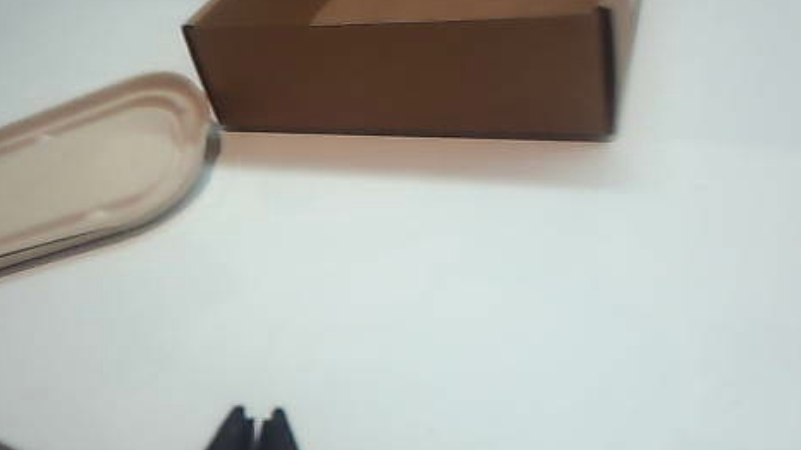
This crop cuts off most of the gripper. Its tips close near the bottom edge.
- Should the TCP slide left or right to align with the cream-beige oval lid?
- Left.
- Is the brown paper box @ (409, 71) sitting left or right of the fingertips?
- Right.
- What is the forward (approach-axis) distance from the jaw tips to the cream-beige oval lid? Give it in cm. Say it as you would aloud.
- Twenty-seven centimetres.
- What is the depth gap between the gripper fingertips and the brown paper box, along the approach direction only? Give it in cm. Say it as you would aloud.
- Twenty-five centimetres.
